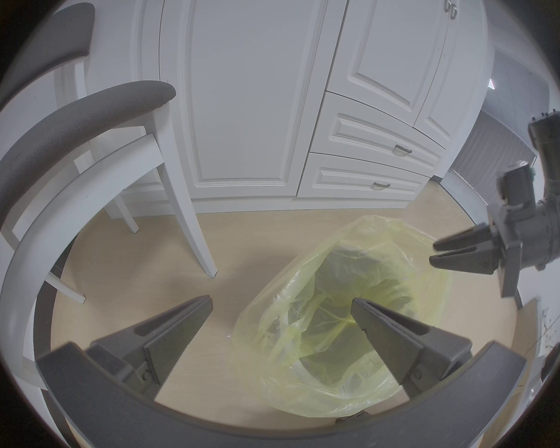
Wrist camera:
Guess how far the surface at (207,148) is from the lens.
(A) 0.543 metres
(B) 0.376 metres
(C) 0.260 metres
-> (B)
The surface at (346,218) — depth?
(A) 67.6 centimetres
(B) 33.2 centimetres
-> (A)
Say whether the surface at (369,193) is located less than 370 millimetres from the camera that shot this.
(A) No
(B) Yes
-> (A)
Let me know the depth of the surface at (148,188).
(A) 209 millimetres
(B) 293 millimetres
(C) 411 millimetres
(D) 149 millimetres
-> (C)
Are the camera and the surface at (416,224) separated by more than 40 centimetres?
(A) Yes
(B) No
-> (A)
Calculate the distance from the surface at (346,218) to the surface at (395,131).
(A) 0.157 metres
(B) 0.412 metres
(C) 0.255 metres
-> (B)
